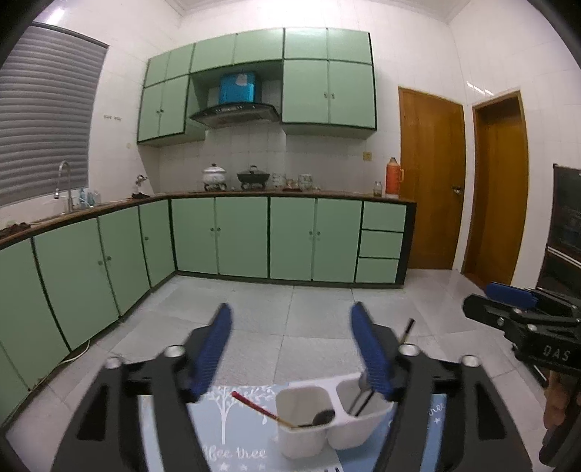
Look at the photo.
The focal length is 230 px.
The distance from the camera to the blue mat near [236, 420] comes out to 28 cm.
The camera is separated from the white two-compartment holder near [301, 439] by 19 cm.
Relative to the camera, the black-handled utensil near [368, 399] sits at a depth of 24 cm.
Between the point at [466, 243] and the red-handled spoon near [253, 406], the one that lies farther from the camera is the point at [466, 243].
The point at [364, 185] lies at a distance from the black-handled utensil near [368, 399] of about 218 cm.
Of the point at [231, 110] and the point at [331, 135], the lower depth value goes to the point at [231, 110].
